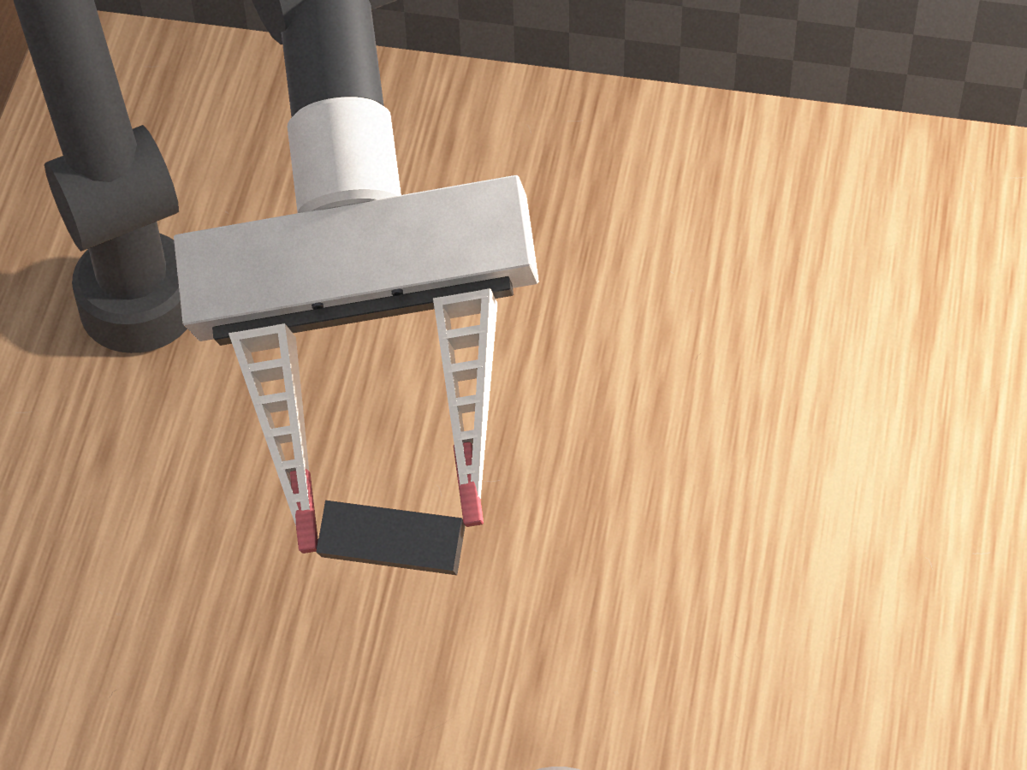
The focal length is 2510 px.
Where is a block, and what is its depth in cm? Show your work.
Location: (391, 537)
Edge pixels: (320, 528), (461, 546)
Apparent size = √((461 − 320)² + (546 − 528)²) = 142 px
Physical size ≈ 5.9 cm
Depth = focal length × physical size ÷ apparent size = 2510 × 5.9 ÷ 142 = 104.3 cm
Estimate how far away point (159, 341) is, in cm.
141.9
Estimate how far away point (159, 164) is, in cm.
133.9
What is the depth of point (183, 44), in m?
1.57
